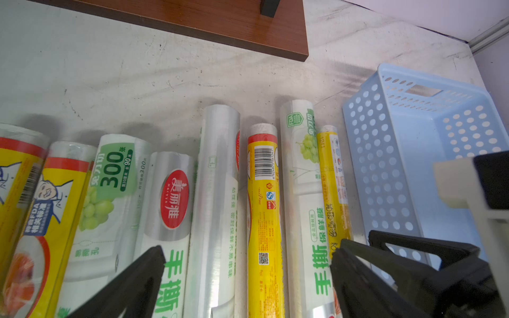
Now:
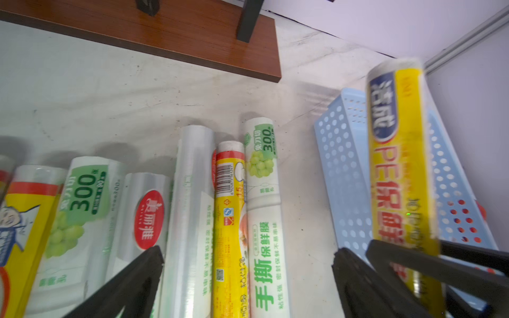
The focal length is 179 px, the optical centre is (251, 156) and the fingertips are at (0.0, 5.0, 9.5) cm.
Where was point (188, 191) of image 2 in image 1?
[212, 173]
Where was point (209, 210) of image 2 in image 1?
[233, 192]
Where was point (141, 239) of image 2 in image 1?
[167, 218]
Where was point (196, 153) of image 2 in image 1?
[220, 133]
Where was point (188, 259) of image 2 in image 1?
[213, 240]
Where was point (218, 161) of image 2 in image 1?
[251, 143]
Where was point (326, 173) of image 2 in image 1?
[355, 160]
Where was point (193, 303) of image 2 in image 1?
[219, 284]
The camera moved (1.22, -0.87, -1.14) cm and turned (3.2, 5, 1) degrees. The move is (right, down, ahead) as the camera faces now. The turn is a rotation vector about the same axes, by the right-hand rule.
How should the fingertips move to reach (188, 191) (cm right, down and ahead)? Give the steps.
Match in image 1: (212, 173)
Lens distortion: small
Without the rotation = (212, 173) rotated by (-3.2, -5, -1) degrees = (195, 185)
Parallax in x = 195 - 188 = 7 px, too small to triangulate
Depth by eye ≈ 19.5 cm
Right of the camera ≈ -6.9 cm
Down from the camera ≈ 3.6 cm
Offset = (right, down, depth) - fingertips = (-6.9, 3.6, 19.5) - (0.0, 5.0, 9.5) = (-6.9, -1.4, 10.0) cm
Is that point where the fingertips would close? no
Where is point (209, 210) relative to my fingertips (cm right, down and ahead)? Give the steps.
Match in image 1: (233, 192)
Lens distortion: small
Without the rotation = (233, 192) rotated by (-3.2, -5, -1) degrees = (217, 204)
Parallax in x = 217 - 209 = 8 px, too small to triangulate
Depth by eye ≈ 20.1 cm
Right of the camera ≈ -4.7 cm
Down from the camera ≈ 5.6 cm
Offset = (right, down, depth) - fingertips = (-4.7, 5.6, 20.1) - (0.0, 5.0, 9.5) = (-4.7, 0.6, 10.6) cm
Is that point where the fingertips would close? no
